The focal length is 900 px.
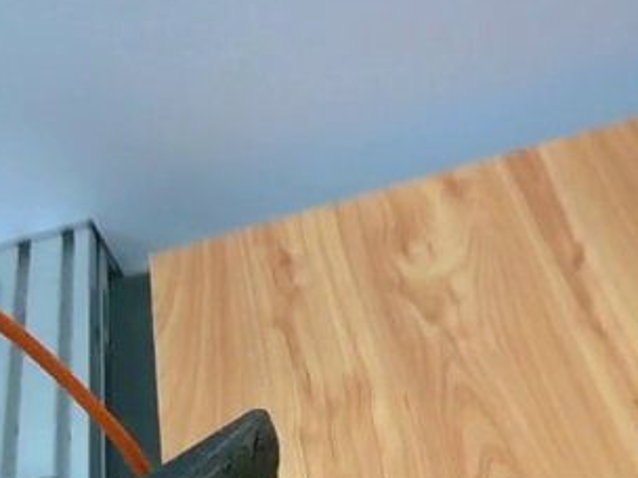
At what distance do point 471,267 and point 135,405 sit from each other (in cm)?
21.2

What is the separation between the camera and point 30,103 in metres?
0.60

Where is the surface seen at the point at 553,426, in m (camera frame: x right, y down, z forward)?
(0.121, 0.097, 0.449)

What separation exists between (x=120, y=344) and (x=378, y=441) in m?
0.20

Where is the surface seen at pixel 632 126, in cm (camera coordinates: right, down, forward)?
(21.6, -7.8, 60.2)

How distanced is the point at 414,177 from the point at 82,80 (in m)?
0.23

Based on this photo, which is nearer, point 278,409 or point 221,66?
point 278,409

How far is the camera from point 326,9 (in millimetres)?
581

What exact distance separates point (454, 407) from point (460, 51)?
25.6 cm

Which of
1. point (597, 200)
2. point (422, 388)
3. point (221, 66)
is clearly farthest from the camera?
point (221, 66)

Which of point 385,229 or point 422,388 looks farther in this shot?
point 385,229

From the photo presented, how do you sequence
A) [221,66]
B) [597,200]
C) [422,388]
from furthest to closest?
[221,66]
[597,200]
[422,388]

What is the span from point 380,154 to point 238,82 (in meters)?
0.11

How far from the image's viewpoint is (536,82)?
63.3 cm

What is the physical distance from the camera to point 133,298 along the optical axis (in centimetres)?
61.6

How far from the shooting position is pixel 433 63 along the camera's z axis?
61.5 centimetres

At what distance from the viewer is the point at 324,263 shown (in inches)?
22.81

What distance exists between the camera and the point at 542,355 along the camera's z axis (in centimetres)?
48.4

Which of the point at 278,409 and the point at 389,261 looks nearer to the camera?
the point at 278,409

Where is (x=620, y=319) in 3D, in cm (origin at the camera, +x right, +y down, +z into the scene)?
(16.9, 4.5, 48.7)

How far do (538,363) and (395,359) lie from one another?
0.267ft

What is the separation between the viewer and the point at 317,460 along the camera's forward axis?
1.554 feet

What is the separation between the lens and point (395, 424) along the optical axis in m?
0.48
